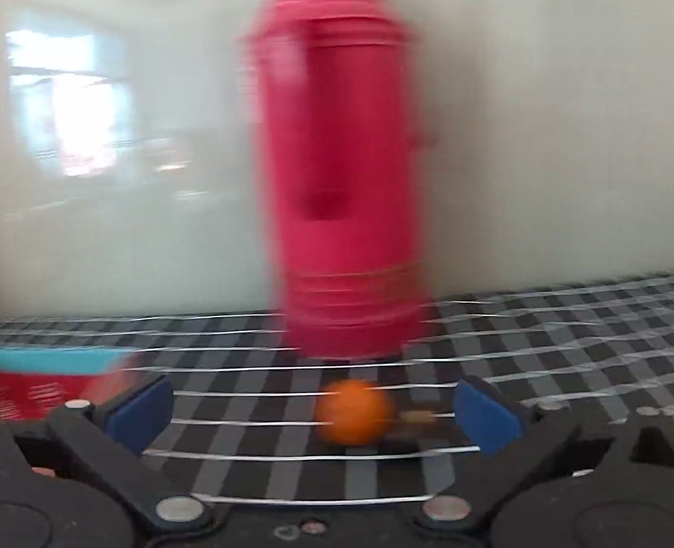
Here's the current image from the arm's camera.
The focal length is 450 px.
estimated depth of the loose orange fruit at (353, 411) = 26.2 centimetres
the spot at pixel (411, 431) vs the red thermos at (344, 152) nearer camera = the spot at pixel (411, 431)
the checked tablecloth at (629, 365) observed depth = 30.9 centimetres
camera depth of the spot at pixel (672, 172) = 45.6 centimetres
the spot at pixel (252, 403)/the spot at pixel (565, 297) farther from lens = the spot at pixel (565, 297)
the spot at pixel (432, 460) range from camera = 25.0 centimetres
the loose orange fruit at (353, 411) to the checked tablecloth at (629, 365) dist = 23.6 centimetres
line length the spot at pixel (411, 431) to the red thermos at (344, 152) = 20.3 centimetres
